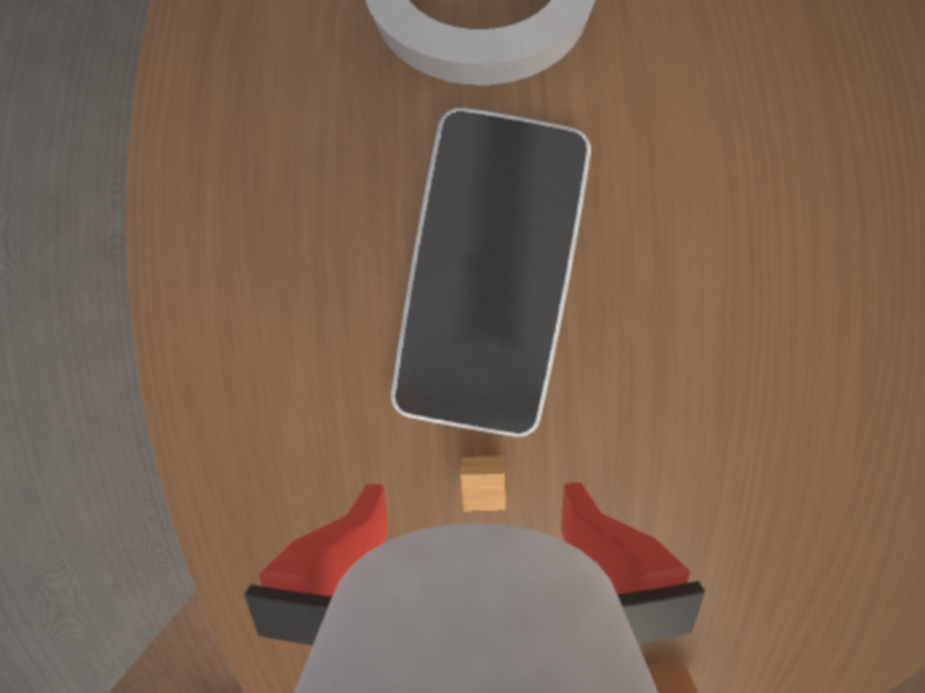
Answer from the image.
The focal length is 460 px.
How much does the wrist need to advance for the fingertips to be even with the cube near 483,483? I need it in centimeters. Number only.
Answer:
2.7
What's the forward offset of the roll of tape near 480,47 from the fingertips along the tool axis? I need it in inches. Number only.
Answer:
1.0
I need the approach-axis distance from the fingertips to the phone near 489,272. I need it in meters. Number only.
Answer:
0.039
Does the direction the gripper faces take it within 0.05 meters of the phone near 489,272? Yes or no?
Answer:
no
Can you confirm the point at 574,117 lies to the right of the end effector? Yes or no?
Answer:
yes
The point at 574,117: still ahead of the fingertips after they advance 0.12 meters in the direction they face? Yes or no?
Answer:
no
